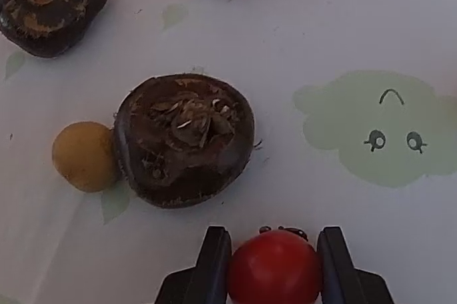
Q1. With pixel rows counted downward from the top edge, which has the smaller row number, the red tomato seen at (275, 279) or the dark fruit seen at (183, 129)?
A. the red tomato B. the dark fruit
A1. B. the dark fruit

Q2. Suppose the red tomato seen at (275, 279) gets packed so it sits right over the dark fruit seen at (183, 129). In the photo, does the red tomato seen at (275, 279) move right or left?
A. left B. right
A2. A. left

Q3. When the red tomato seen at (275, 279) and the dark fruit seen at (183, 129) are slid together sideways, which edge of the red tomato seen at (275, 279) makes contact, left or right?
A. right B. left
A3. B. left

